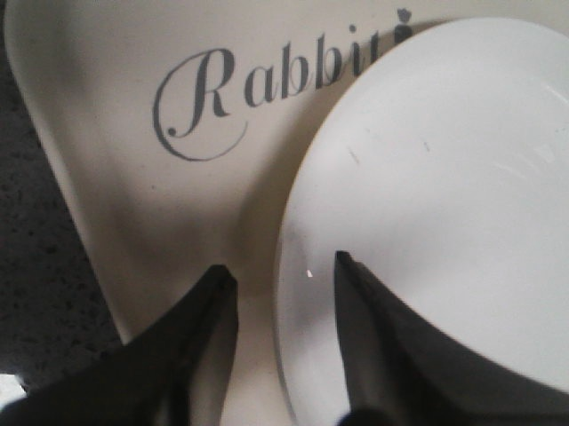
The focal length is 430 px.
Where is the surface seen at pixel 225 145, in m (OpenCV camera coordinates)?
(-0.019, -0.015, 0.137)

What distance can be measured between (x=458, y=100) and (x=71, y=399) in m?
0.155

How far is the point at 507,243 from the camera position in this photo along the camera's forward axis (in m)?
0.177

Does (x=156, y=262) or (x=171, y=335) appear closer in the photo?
(x=171, y=335)

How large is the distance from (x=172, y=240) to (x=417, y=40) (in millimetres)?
97

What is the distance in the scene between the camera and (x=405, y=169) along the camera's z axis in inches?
6.30

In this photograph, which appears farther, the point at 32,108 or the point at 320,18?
the point at 320,18

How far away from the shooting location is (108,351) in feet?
0.412

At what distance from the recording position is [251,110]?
139 mm

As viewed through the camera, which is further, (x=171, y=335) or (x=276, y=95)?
(x=276, y=95)

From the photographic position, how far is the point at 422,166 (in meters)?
0.163

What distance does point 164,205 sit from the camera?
13.1 cm

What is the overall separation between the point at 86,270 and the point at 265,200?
5.6 centimetres

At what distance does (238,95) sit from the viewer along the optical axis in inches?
5.44

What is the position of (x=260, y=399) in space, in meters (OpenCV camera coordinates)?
(-0.008, 0.066, 0.141)

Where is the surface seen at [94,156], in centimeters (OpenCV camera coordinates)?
(-5.4, -1.0, 12.4)

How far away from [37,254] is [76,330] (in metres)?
0.024

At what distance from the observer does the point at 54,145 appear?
4.48 inches

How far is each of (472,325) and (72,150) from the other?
0.502ft

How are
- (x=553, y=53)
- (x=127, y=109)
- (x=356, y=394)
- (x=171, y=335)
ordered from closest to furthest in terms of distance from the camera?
(x=171, y=335), (x=356, y=394), (x=127, y=109), (x=553, y=53)

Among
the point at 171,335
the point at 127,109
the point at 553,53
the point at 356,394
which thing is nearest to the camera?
the point at 171,335

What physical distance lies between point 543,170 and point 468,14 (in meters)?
0.071

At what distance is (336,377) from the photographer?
149 mm
